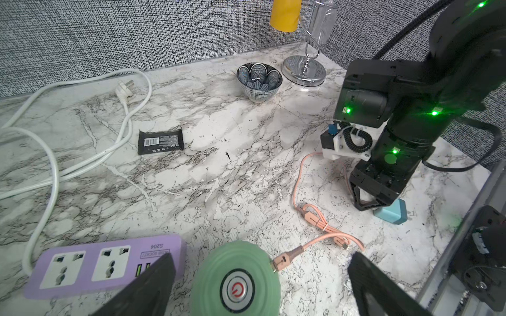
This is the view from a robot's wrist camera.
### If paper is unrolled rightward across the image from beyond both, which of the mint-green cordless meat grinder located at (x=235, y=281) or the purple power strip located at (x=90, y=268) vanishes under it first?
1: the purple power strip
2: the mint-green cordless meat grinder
1

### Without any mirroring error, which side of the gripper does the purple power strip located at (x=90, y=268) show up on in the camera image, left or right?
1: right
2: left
2

